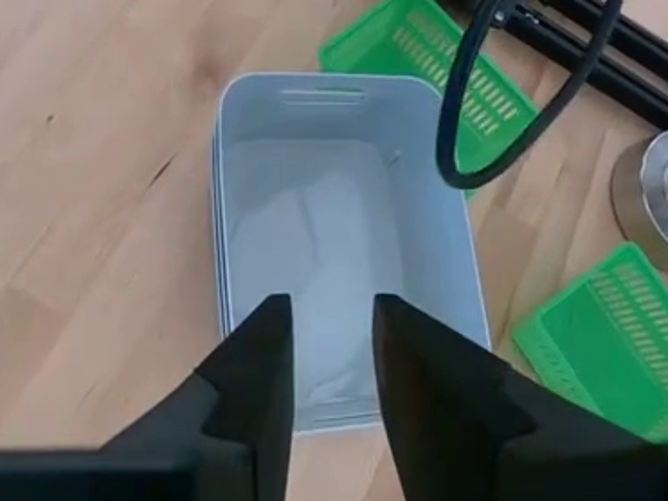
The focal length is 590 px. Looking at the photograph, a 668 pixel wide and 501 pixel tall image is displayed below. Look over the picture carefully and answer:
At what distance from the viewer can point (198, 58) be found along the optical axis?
44.6 cm

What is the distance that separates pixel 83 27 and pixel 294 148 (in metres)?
0.190

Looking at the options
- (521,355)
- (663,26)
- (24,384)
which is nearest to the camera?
(24,384)

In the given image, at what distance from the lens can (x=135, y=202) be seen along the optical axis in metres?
0.408

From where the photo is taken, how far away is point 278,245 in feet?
1.371

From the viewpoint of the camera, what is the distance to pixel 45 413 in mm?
359

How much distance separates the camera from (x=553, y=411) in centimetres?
6.5

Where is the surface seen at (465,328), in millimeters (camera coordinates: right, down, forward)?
(76, 45, 346)

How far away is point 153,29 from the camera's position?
440 millimetres

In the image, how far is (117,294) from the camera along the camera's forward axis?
39.0 centimetres

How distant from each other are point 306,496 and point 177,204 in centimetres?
22.1

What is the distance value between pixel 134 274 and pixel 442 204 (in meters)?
0.214

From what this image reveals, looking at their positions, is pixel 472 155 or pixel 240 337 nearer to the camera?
pixel 240 337

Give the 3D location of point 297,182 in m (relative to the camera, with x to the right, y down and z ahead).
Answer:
(-0.028, -0.050, 0.425)

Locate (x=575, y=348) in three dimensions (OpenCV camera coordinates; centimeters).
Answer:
(19.3, 7.8, 48.4)

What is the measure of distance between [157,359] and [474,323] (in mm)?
208

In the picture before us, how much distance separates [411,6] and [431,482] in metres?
0.463

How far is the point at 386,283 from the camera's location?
43.1 cm

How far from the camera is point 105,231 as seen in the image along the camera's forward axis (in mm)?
397

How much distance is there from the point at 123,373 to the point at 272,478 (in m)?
0.344

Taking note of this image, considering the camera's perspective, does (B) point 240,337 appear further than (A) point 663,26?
No

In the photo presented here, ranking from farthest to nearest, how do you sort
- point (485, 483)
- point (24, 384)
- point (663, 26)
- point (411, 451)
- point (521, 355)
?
point (663, 26) > point (521, 355) > point (24, 384) > point (411, 451) > point (485, 483)

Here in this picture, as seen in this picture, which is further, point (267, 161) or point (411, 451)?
point (267, 161)
